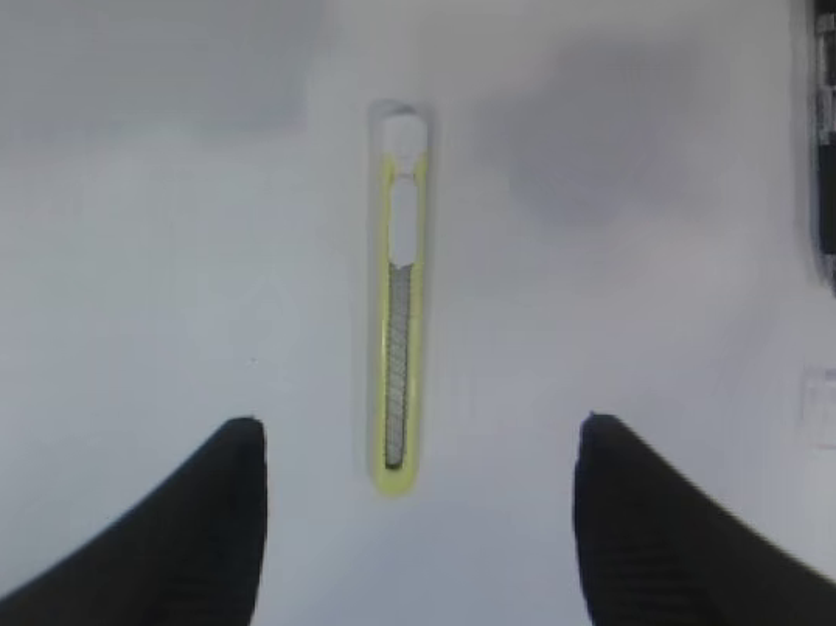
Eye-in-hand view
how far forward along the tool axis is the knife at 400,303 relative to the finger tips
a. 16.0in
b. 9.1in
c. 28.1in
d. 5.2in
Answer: d
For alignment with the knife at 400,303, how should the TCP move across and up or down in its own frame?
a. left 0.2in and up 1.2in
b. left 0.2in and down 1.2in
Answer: b
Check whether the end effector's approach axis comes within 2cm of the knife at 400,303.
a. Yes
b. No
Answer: b
